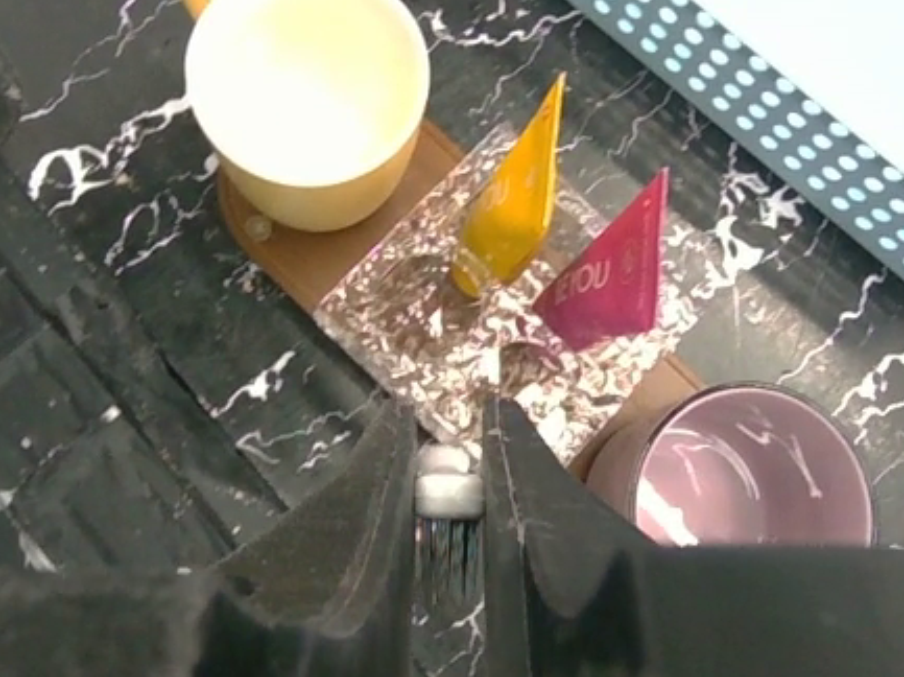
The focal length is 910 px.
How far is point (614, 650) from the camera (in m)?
0.043
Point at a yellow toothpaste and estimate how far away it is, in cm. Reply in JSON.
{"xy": [516, 203], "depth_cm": 27.7}
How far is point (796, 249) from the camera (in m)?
0.449
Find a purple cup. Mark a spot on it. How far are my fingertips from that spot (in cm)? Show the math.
Where the fingertips would meet: pixel (453, 418), depth ≈ 14.9 cm
Purple cup: pixel (731, 471), depth ≈ 37.3 cm
Forward = object depth - fingertip depth = 37.3 - 14.9 = 22.4 cm
Right of the fingertips ≈ 11.2 cm
Down from the fingertips ≈ 5.1 cm
Total distance = √(forward² + right² + down²) = √(22.4² + 11.2² + 5.1²) = 25.6 cm
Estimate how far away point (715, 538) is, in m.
0.384
